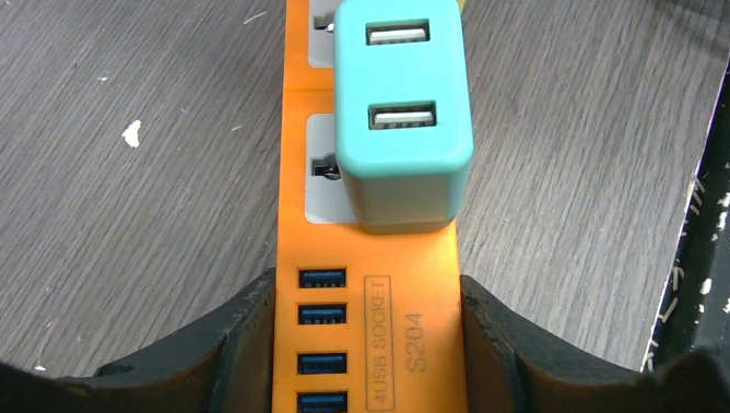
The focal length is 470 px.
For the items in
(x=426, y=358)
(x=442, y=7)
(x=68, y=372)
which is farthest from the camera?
(x=68, y=372)

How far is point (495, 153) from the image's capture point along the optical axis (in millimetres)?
168

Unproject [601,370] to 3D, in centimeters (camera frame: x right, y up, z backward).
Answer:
(3.7, -2.6, -7.1)

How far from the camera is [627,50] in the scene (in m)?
0.182

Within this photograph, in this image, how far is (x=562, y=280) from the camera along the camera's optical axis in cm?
15.2

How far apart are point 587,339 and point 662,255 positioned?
0.040 metres

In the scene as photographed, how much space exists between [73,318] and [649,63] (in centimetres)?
22.4

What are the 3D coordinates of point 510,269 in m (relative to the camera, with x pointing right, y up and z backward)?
(0.048, -0.021, -0.154)

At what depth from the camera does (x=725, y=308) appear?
0.485 feet

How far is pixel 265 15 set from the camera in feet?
0.620

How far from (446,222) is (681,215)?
10.2 cm

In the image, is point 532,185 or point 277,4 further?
point 277,4

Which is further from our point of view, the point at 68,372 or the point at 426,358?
the point at 68,372

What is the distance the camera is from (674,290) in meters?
0.152

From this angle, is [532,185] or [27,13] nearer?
[532,185]

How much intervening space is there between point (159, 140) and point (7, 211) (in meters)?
0.056

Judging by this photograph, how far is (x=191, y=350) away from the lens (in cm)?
8.4

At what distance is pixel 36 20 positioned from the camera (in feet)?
0.623

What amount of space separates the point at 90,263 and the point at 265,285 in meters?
0.071

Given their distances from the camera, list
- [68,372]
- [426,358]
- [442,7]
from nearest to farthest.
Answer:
[442,7], [426,358], [68,372]

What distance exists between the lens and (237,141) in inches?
6.73

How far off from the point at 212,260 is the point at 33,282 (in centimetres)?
5.9

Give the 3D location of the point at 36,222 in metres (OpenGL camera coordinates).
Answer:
(-0.112, -0.006, -0.162)
